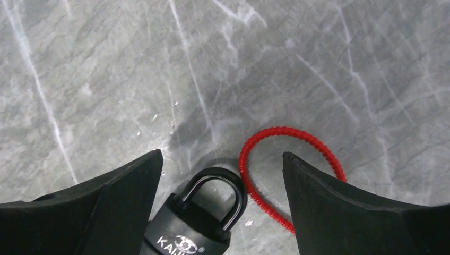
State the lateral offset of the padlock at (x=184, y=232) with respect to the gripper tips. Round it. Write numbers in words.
two centimetres left

